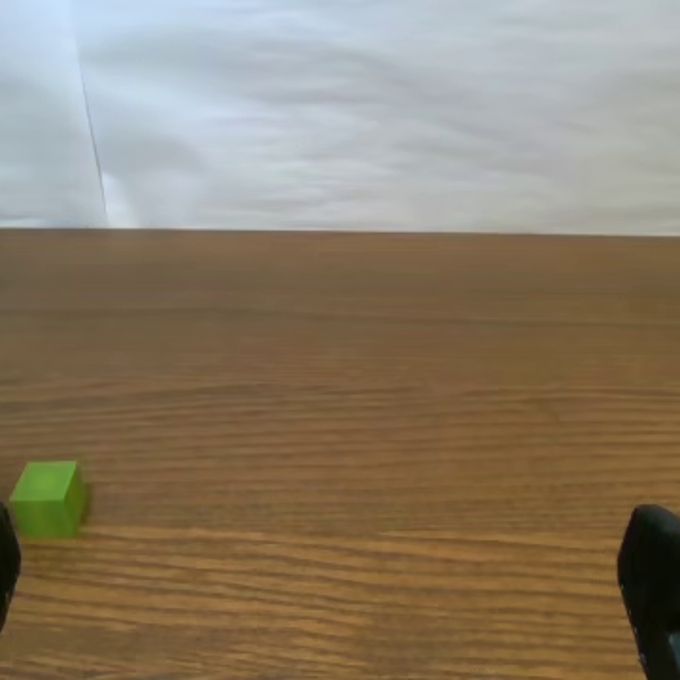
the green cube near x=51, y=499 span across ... 1.4 in.
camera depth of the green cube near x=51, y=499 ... 11.5 in.
